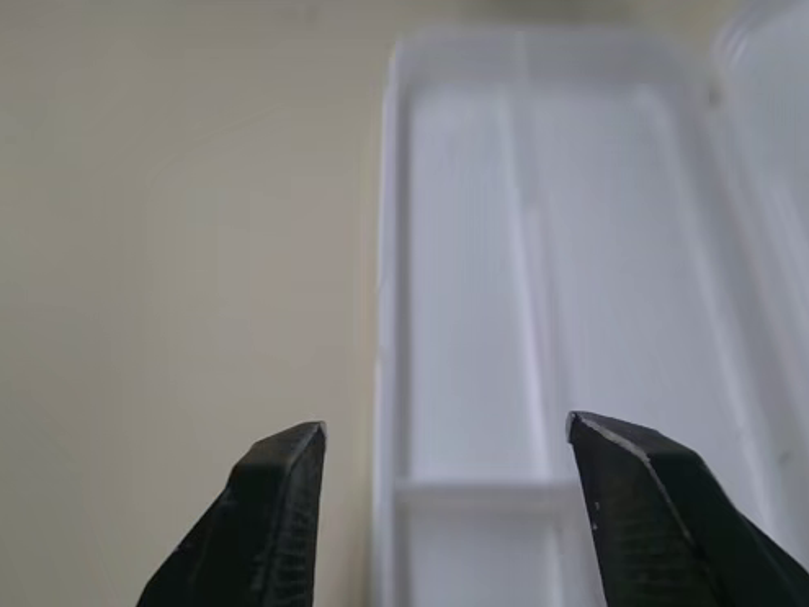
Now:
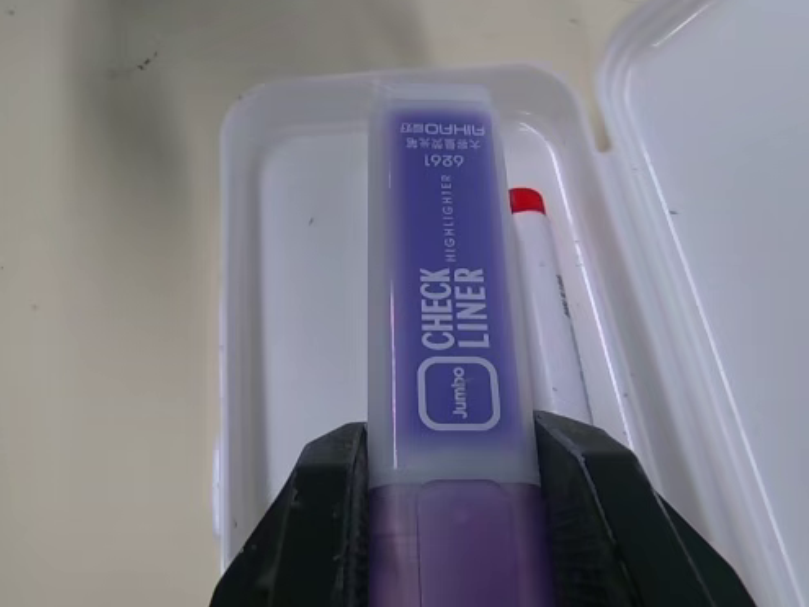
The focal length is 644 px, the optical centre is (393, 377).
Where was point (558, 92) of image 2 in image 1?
[678, 54]
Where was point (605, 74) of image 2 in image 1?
[720, 44]
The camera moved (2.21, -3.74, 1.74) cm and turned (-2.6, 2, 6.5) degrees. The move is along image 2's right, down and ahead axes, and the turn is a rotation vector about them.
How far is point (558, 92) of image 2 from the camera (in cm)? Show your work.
Match in image 1: (678, 54)
Lens distortion: small
With the camera's turn undone = (678, 54) rotated by (2.6, -2, -6.5) degrees = (618, -8)
Parallax in y = -8 - 92 = -100 px
Pixels from centre = -8 - 377 = -385 px
Depth = (focal length * move down - pixels from centre * move ahead) / parallax = (644 * (-3.74) - (-385) * 1.74) / (-100) = (-2408.56 - (-669.9)) / (-100) = -1738.66 / (-100) = 17.4 cm
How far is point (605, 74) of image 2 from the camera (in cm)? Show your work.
Match in image 1: (720, 44)
Lens distortion: small
With the camera's turn undone = (720, 44) rotated by (2.6, -2, -6.5) degrees = (659, -23)
Parallax in y = -23 - 74 = -97 px
Pixels from centre = -23 - 377 = -400 px
Depth = (focal length * move down - pixels from centre * move ahead) / parallax = (644 * (-3.74) - (-400) * 1.74) / (-97) = (-2408.56 - (-696)) / (-97) = -1712.56 / (-97) = 17.7 cm
